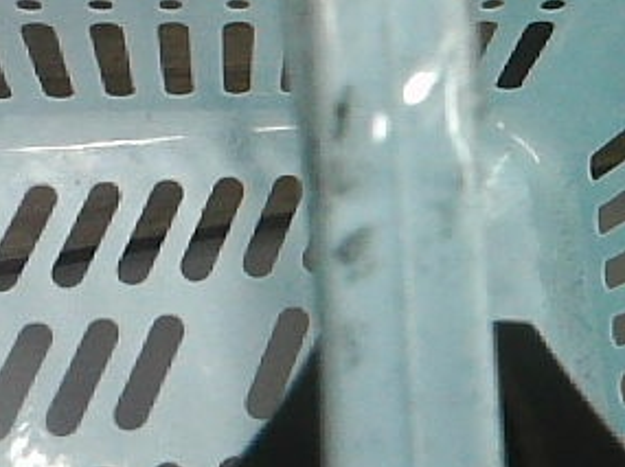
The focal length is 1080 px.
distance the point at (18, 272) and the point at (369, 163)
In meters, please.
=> Approximately 0.259m.
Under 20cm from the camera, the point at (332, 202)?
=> yes
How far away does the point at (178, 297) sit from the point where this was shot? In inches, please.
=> It's roughly 12.9in from the lens.
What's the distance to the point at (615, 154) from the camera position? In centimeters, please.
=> That's 33.0cm.
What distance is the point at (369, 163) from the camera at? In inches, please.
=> Around 3.2in.
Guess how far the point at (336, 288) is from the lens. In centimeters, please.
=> It's 8.2cm away.
